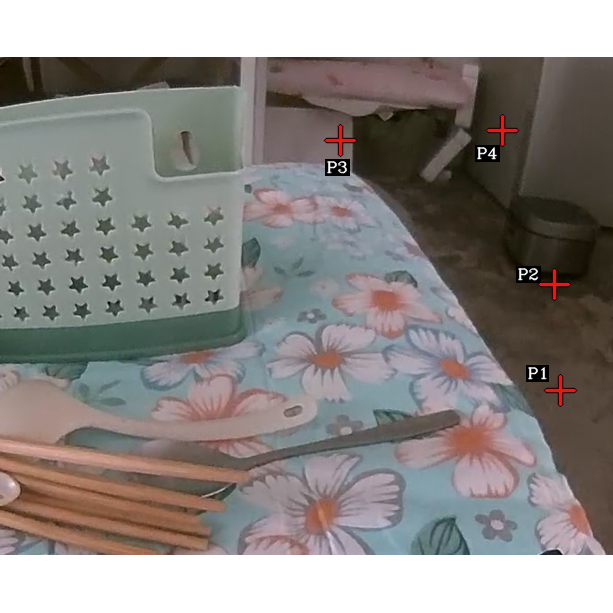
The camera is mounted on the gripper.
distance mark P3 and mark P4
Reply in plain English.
The distance is about 2.1 feet.
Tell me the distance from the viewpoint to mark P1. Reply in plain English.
That's 3.6 feet.
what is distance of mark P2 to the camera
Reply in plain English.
That's 5.0 feet.
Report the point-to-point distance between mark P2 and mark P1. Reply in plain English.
Approximately 1.7 feet.
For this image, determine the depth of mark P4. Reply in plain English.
6.5 feet.
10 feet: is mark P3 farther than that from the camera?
No
